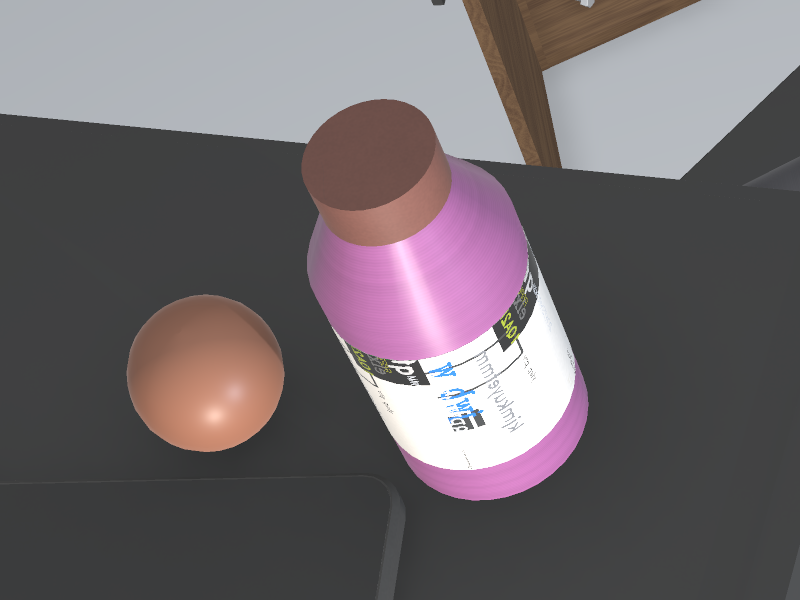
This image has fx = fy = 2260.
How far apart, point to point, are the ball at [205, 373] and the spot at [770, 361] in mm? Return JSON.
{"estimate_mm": 138}
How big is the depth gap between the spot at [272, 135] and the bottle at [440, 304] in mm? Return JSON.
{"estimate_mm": 2064}
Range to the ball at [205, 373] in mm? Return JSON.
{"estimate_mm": 555}
